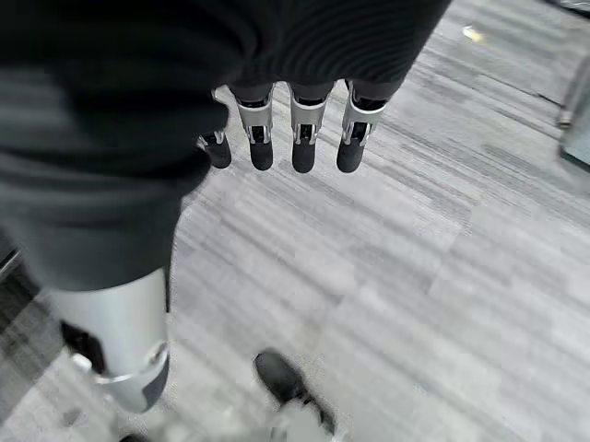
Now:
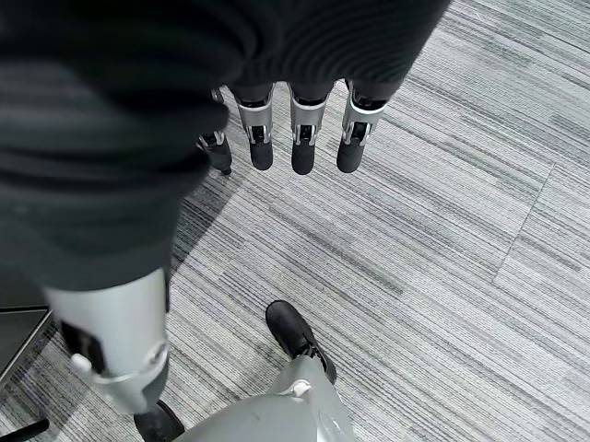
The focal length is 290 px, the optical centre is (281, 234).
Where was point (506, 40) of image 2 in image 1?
[445, 80]
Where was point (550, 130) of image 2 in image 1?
[483, 157]
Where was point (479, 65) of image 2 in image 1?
[419, 100]
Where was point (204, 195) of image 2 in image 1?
hidden
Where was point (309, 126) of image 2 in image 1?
on the gripper
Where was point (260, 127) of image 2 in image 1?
on the gripper
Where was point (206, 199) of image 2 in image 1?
hidden
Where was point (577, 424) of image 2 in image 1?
[512, 441]
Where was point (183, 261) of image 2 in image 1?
hidden
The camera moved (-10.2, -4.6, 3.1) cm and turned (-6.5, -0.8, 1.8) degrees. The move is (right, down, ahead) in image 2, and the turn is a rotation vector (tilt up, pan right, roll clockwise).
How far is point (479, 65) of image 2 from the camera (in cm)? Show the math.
Match in image 1: (419, 100)
Lens distortion: small
With the camera's turn undone = (419, 100) rotated by (6.5, 0.8, -1.8) degrees = (428, 52)
Shift in x = 428 − 479 = -51 px
Pixels from centre = 428 − 281 = 147 px
Depth = (focal length × move right − pixels from centre × move ahead) ÷ shift = (290 × (-10.2) − 147 × 3.1) ÷ (-51) = (-2958 − 455.7) ÷ (-51) = -3413.7 ÷ (-51) = 66.9 cm
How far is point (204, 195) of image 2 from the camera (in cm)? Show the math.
Match in image 1: hidden, so can't triangulate
Depth ≈ 66.6 cm
